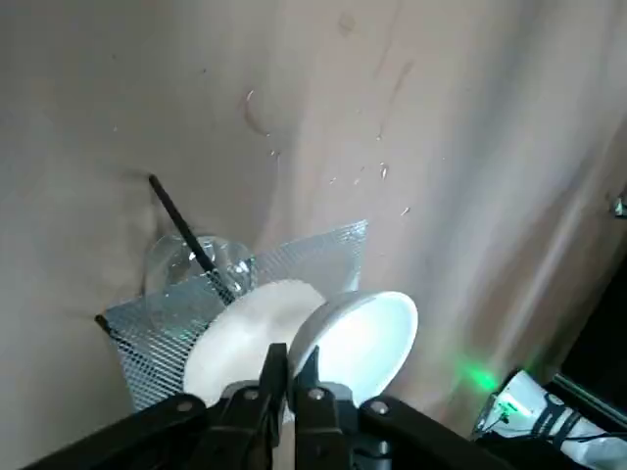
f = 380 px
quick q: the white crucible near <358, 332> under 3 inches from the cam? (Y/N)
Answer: N.
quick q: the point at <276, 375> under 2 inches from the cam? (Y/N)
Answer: N.
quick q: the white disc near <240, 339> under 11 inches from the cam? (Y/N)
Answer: Y.
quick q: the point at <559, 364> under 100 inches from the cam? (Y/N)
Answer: Y.
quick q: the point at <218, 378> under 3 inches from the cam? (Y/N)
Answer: N.
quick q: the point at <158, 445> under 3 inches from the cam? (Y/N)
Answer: N.
